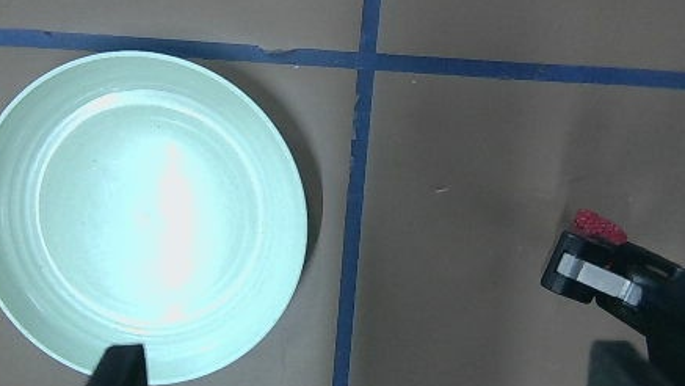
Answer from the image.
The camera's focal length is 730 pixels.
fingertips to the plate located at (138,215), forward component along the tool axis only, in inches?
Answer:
10.9 in
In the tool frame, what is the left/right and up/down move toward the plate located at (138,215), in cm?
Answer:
left by 12.3 cm, then down by 4.0 cm
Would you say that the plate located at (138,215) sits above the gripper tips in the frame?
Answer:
yes
